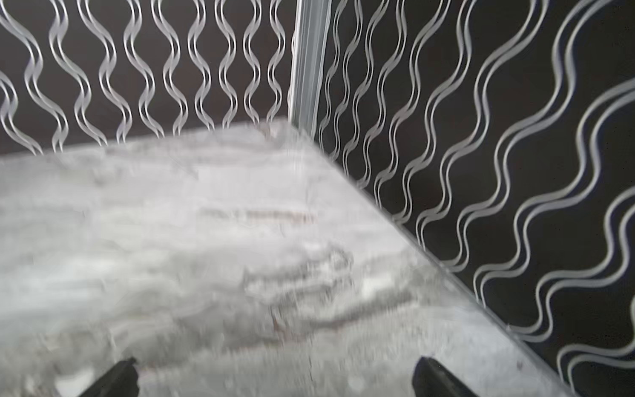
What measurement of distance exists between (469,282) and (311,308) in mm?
186

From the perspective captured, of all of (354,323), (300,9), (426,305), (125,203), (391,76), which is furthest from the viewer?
(300,9)

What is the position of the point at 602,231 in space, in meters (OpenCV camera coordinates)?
(0.192, 0.022, 0.226)

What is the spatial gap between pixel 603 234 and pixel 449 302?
106 mm

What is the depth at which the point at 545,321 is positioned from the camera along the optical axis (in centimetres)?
26.5

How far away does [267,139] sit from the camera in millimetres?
432

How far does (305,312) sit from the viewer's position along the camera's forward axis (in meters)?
0.22

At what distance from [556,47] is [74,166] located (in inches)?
18.59

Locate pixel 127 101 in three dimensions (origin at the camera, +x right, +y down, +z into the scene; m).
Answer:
(-0.276, -0.133, 0.385)

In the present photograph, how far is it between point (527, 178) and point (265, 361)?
0.806 ft

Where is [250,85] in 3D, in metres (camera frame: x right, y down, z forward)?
(-0.115, -0.176, 0.473)

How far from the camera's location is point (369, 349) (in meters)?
0.21

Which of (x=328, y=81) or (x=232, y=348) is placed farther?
(x=328, y=81)

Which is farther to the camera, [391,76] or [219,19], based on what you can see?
[219,19]

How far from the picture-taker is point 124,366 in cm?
7.8

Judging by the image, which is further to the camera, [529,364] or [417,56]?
[417,56]

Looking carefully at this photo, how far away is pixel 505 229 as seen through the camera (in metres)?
0.28

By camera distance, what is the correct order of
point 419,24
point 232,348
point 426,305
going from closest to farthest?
1. point 232,348
2. point 426,305
3. point 419,24

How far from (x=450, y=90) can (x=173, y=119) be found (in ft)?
1.24

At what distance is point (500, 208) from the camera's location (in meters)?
0.28

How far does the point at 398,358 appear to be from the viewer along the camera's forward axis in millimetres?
208

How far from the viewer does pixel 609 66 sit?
0.691ft

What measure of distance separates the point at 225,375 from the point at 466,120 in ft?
0.95
